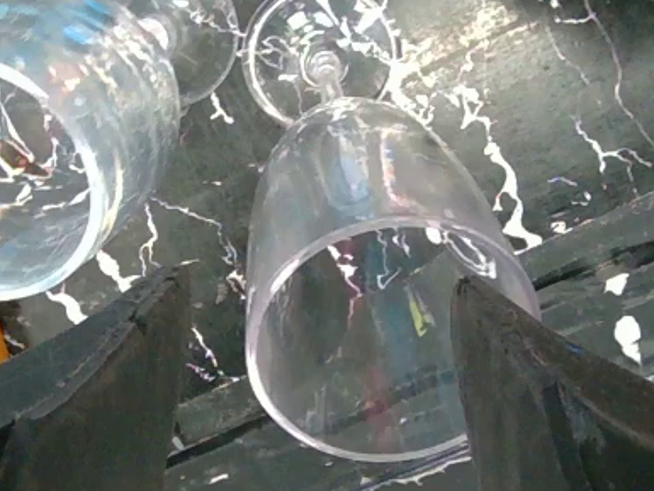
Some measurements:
How far is the spot at (211, 90) from where the picture was taken, in mm? A rough figure will do.
Answer:
Around 327 millimeters
How far is the spot at (58, 95) from where the picture was taken, in mm? A rough figure will do.
Answer:
Around 151 millimeters
How far is the spot at (170, 423) from where the picture was taken, in mm? A rough figure will do.
Answer:
Around 134 millimeters
How far is the spot at (209, 362) from where the picture was taken, in mm? A rough figure will do.
Answer:
Around 394 millimeters
